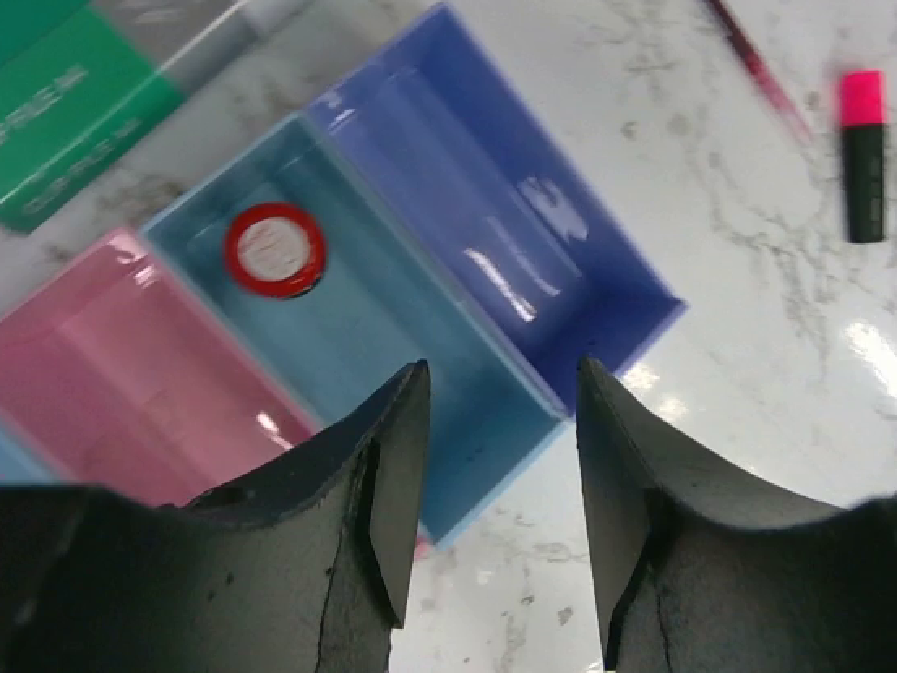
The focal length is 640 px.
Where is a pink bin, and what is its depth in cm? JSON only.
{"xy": [111, 372], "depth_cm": 28.6}
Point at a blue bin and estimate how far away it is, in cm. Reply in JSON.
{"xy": [380, 312], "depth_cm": 31.9}
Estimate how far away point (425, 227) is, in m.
0.324
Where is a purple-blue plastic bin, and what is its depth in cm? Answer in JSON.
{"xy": [427, 122], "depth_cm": 32.2}
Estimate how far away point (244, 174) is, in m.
0.261
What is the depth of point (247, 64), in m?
0.299
